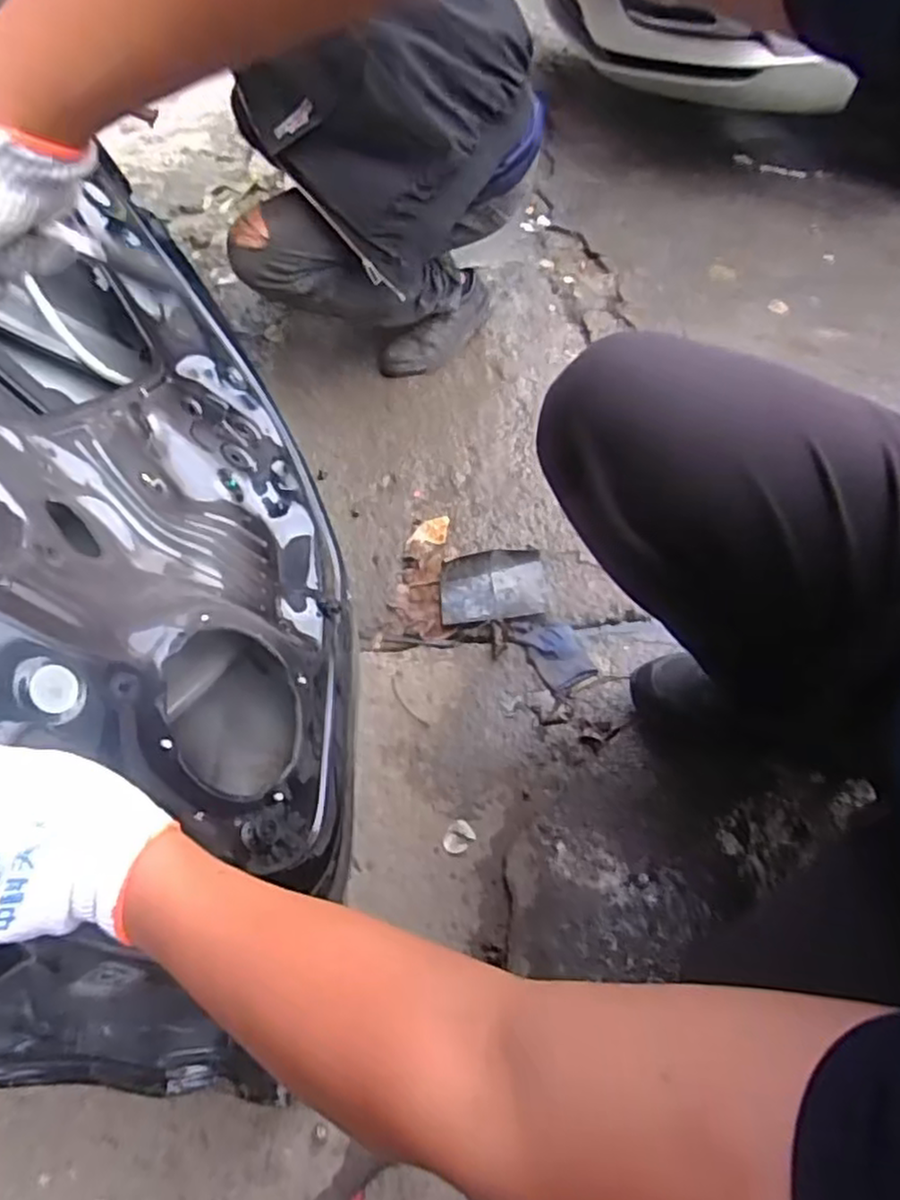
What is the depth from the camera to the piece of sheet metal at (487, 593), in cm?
95.2
